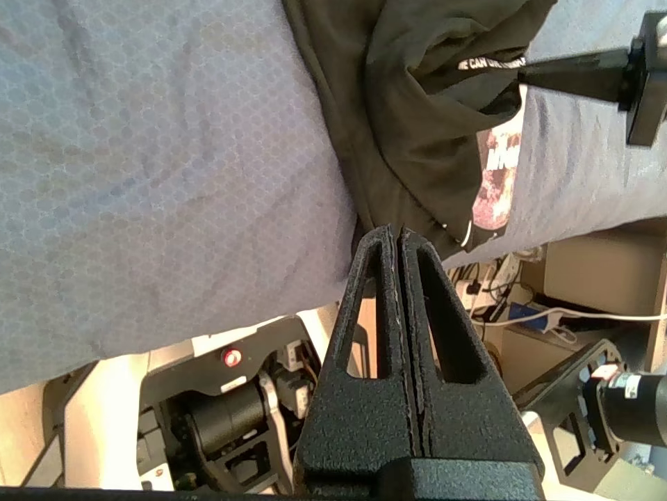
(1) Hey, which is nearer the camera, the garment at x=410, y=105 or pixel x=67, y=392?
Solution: The garment at x=410, y=105.
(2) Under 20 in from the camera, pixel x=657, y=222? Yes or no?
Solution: no
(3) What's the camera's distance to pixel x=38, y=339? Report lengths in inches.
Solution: That's 9.6 in.
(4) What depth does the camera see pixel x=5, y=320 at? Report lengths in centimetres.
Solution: About 22.7 cm from the camera.
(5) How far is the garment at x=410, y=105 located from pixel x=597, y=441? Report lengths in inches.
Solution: Approximately 19.1 in.
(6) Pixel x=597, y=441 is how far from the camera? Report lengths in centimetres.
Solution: 52.9 cm or so.
